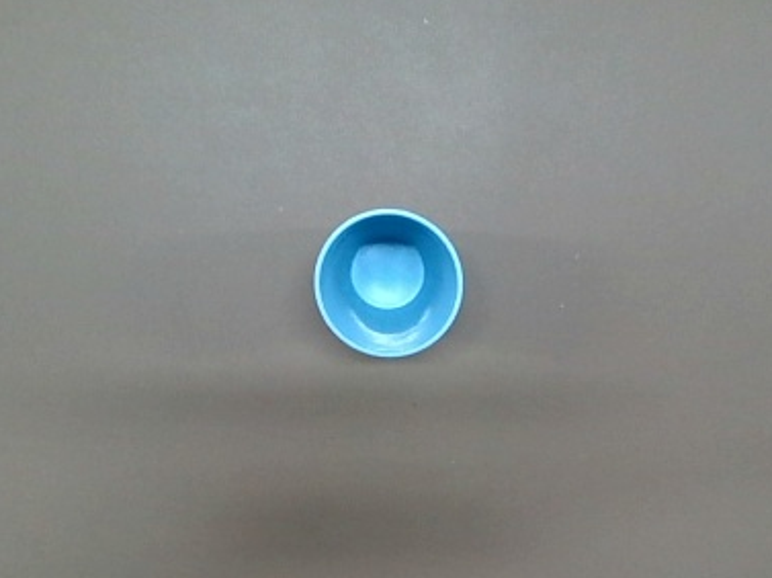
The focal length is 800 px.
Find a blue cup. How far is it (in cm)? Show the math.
Location: (390, 275)
Opposite edges: (314, 283), (461, 283)
Size in the image = 461 - 314 = 147 px
Physical size ≈ 8.9 cm
Distance = focal length * physical size / size in the image = 800 * 8.9 / 147 = 48.4 cm
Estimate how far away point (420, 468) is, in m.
0.552
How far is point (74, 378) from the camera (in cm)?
52.8
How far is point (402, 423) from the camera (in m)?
0.547
